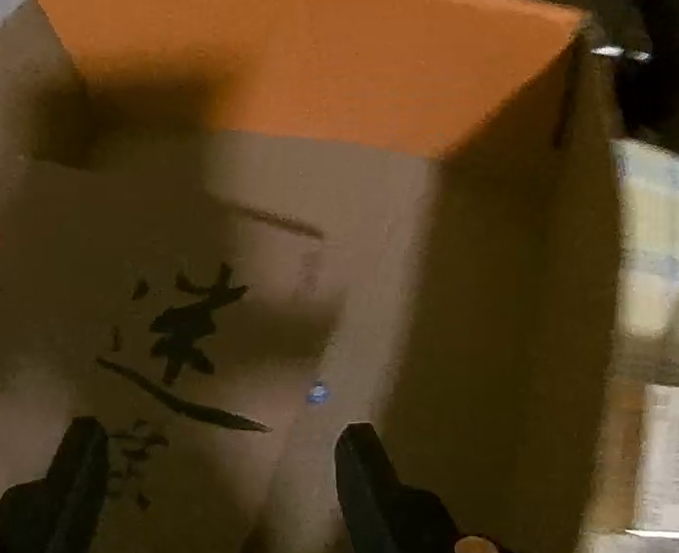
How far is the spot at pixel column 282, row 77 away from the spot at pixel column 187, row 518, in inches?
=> 6.9
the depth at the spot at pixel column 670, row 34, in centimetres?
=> 49.8
